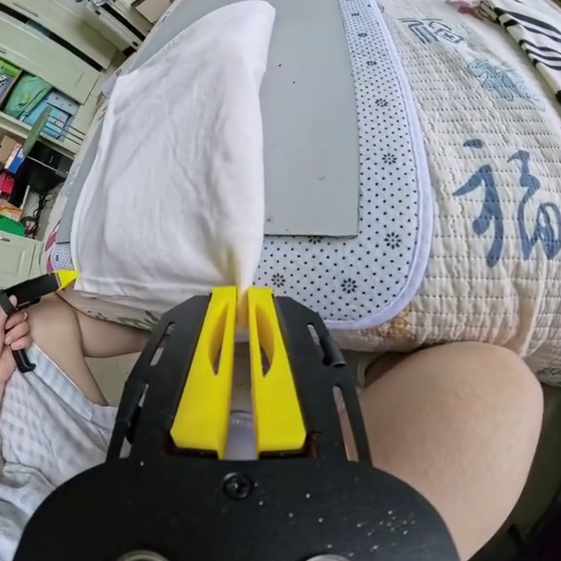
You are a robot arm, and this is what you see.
Under 200 millimetres from the camera, pixel (445, 245)? -> yes
Find which of pixel (30, 354) and pixel (341, 125) lies farther from the camera. -> pixel (30, 354)
Compared with pixel (329, 152), is pixel (50, 186) farther from the camera? -> yes
Of pixel (117, 121) and pixel (458, 291), which one is farther from the camera? -> pixel (117, 121)
What's the distance between pixel (445, 245) and pixel (117, 121)? [millimeters] Leave out the unit. -> 406
